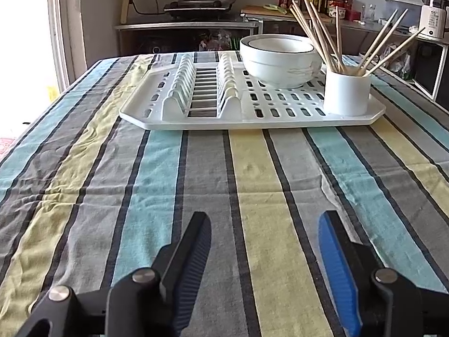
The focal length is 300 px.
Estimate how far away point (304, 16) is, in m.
0.410
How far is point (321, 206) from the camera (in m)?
0.265
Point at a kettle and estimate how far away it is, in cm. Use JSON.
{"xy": [434, 27], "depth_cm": 126.2}
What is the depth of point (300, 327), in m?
0.162
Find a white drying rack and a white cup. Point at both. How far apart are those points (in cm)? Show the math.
White drying rack: at (233, 99), depth ≈ 37.8 cm
White cup: at (346, 94), depth ≈ 40.1 cm
Offset in the image plane ≈ 15.4 cm
Depth offset = 40.1 - 37.8 = 2.3 cm
Total distance = √(offset in the image plane² + depth offset²) = √(15.4² + 2.3²) = 15.6 cm
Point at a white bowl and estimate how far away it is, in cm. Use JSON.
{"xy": [284, 61], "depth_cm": 45.1}
